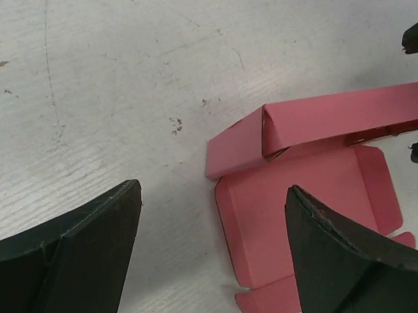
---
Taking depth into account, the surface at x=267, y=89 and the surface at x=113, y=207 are 171 mm apart.
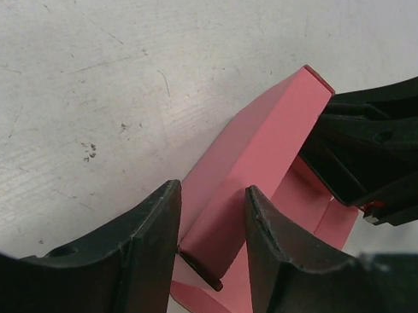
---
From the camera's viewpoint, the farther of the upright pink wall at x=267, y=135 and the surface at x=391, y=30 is the surface at x=391, y=30.
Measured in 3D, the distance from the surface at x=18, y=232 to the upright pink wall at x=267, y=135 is 139 mm.
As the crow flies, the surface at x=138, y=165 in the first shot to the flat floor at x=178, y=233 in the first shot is 50 mm.
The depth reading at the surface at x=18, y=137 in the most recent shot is 187 mm.
